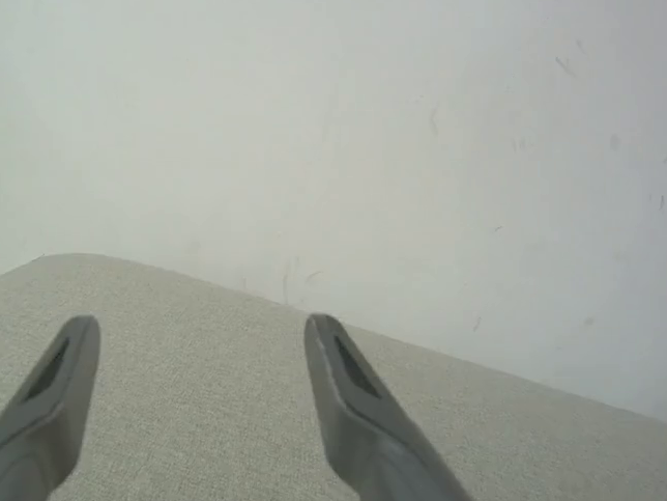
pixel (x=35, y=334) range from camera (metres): 0.372
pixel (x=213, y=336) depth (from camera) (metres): 0.442
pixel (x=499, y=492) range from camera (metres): 0.350
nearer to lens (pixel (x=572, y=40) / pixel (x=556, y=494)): pixel (x=556, y=494)
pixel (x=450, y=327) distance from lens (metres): 0.744
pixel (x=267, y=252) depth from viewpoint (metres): 0.733
